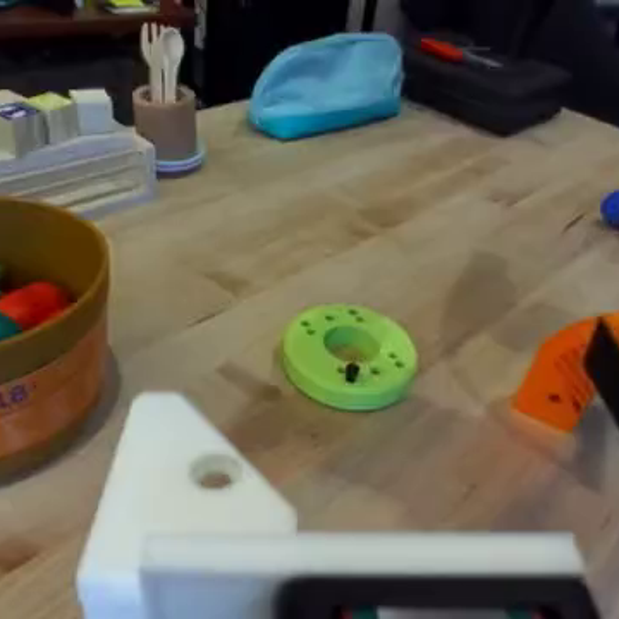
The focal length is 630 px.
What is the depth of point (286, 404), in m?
0.389
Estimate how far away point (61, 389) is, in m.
0.305
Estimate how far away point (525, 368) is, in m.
0.443
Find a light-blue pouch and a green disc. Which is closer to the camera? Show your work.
Light-blue pouch: at (329, 83), depth: about 72.5 cm
Green disc: at (344, 343), depth: about 43.1 cm
Depths: 43.1 < 72.5
Closer to the camera: green disc
